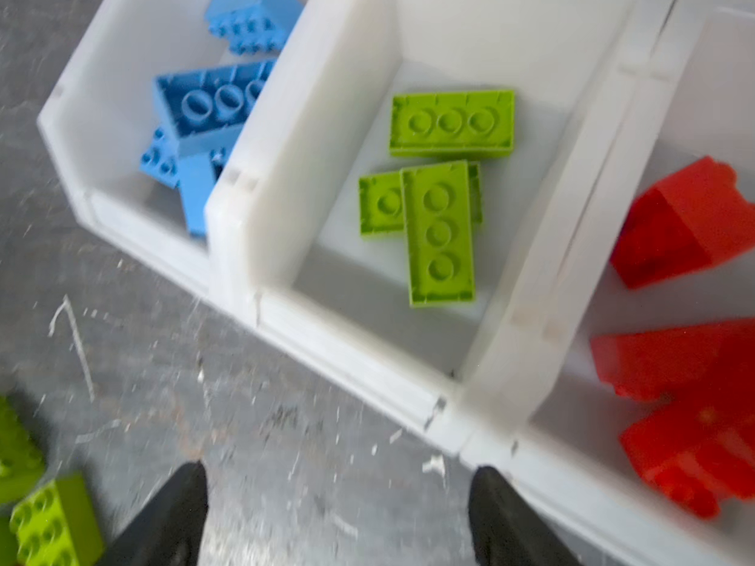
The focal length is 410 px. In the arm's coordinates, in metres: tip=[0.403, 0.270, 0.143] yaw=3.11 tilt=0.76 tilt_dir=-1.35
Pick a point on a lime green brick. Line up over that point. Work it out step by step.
Lime green brick: at (55, 525)
Where the gripper would land: (390, 418)
Error right in the image ≈ -0.183 m
Error up in the image ≈ -0.053 m
Image right, in the arm's axes = (cos(yaw), sin(yaw)) = (cos(3.11), sin(3.11)) = (-1.000, 0.032)
Image up, in the arm's axes = (-sin(yaw), cos(yaw)) = (-0.032, -1.000)
Move = error right · image right + error up · image up = -0.183 · (-1.000, 0.032) + (-0.053) · (-0.032, -1.000) = (0.185, 0.047) m
Target = tip + move = (0.403, 0.270) + (0.185, 0.047) = (0.588, 0.317) m
Distance to move = √(0.185² + 0.047²) = 0.191 m
Already lined up (within 0.02 m)? 0.191 ≥ 0.02, so no
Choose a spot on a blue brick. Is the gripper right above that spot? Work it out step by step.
Blue brick: at (252, 12)
Where the gripper would land: (390, 418)
Error right in the image ≈ -0.060 m
Error up in the image ≈ 0.199 m
Image right, in the arm's axes = (cos(yaw), sin(yaw)) = (cos(3.11), sin(3.11)) = (-1.000, 0.032)
Image up, in the arm's axes = (-sin(yaw), cos(yaw)) = (-0.032, -1.000)
Move = error right · image right + error up · image up = -0.060 · (-1.000, 0.032) + 0.199 · (-0.032, -1.000) = (0.054, -0.201) m
Target = tip + move = (0.403, 0.270) + (0.054, -0.201) = (0.457, 0.069) m
Distance to move = √(0.054² + (-0.201)²) = 0.208 m
Lined up (within 0.02 m)? 0.208 ≥ 0.02, so no
